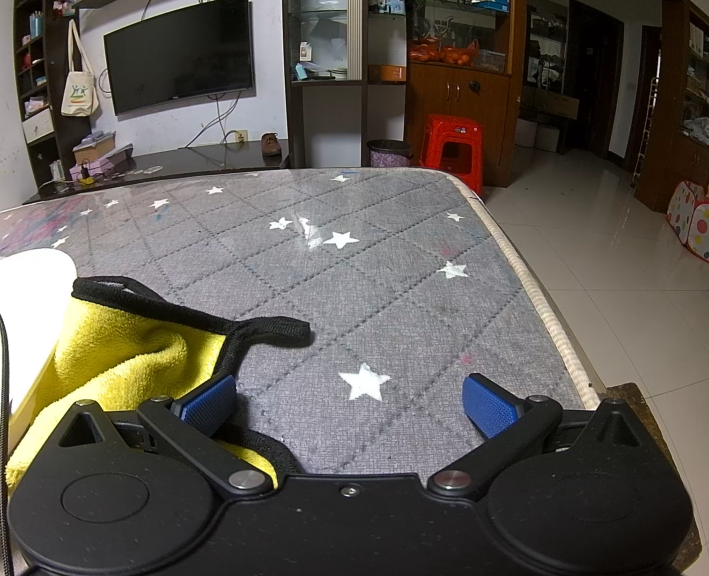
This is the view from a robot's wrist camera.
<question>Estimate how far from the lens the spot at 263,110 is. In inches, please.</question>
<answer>75.2in</answer>
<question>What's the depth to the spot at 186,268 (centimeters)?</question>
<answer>22.8cm</answer>
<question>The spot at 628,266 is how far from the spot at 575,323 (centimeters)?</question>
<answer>79.2cm</answer>
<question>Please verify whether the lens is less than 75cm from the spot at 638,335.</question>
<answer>nope</answer>
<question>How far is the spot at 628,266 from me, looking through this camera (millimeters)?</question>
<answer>1555mm</answer>
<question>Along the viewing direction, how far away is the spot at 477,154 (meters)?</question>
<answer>1.717m</answer>
